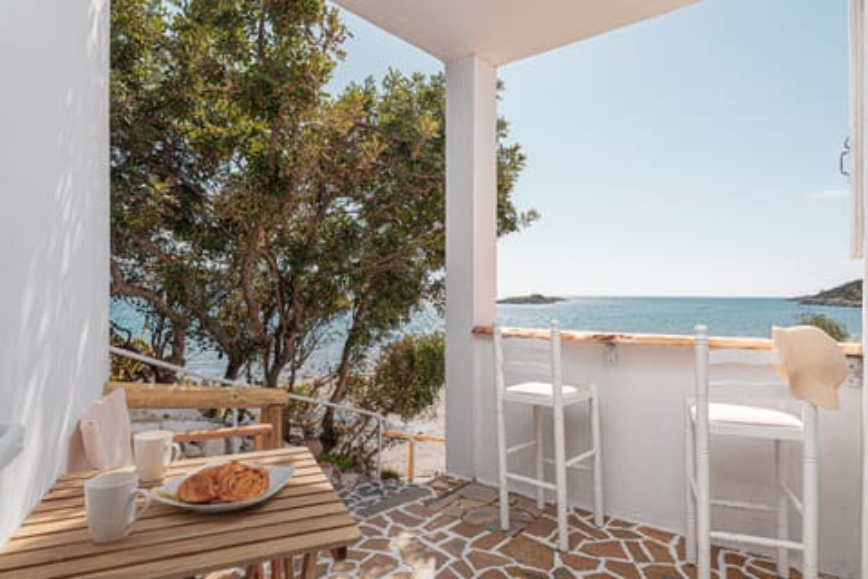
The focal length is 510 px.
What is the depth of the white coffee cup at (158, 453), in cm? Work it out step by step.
Endpoints: (155, 430), (155, 483)
True size ≈ 12.8 cm
Size in pixels = 483 - 430 = 53 px
Distance = focal length · true size / size in pixels = 510 · 12.8 / 53 = 123.2 cm
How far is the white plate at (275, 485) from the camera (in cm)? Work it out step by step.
Endpoints: (151, 489), (282, 489)
True size ≈ 28.2 cm
Size in pixels = 282 - 151 = 131 px
Distance = focal length · true size / size in pixels = 510 · 28.2 / 131 = 109.8 cm
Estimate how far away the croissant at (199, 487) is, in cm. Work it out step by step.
Endpoints: (176, 491), (216, 491)
True size ≈ 8.3 cm
Size in pixels = 216 - 176 = 40 px
Distance = focal length · true size / size in pixels = 510 · 8.3 / 40 = 105.8 cm
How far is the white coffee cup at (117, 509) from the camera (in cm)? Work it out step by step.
Endpoints: (117, 469), (117, 540)
True size ≈ 12.7 cm
Size in pixels = 540 - 469 = 71 px
Distance = focal length · true size / size in pixels = 510 · 12.7 / 71 = 91.2 cm
